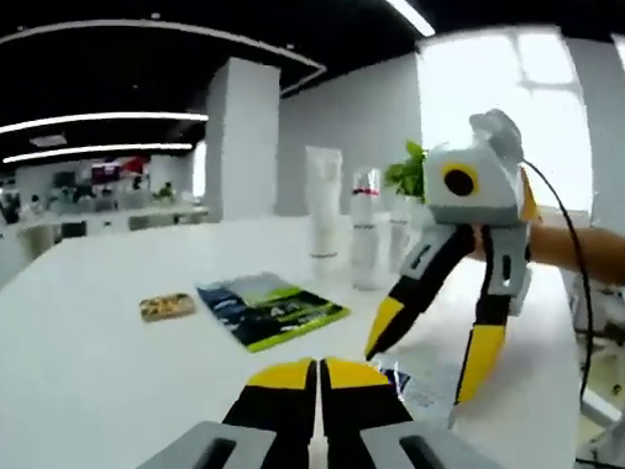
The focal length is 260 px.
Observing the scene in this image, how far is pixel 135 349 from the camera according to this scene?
16.3cm

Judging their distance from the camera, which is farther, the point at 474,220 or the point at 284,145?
the point at 284,145

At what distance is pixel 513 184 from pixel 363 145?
3039 mm

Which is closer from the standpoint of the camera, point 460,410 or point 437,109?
point 460,410

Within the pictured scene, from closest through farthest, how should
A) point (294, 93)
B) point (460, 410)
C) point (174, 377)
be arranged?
point (460, 410)
point (174, 377)
point (294, 93)

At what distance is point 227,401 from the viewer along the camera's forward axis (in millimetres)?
130

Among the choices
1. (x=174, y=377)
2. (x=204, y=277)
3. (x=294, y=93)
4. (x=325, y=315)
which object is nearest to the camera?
(x=174, y=377)

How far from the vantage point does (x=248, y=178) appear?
2886 millimetres

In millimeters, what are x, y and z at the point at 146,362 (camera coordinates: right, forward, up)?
(-125, 151, -95)

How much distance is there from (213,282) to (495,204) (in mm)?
338

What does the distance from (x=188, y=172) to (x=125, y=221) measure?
3149 mm

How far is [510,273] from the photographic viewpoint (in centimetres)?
13.7

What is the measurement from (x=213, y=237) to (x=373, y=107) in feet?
9.104

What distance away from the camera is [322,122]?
134.19 inches

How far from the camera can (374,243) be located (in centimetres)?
32.2

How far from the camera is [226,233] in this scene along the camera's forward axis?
77.8 cm

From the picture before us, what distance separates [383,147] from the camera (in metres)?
2.770

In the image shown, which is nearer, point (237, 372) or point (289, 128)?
point (237, 372)

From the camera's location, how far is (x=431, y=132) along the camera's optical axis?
7.755 ft

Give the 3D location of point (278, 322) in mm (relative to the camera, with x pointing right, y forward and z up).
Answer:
(-32, 233, -82)

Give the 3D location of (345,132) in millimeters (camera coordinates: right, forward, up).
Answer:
(416, 3148, 1296)

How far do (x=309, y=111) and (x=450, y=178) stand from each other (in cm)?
384.9

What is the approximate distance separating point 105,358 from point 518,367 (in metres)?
0.328
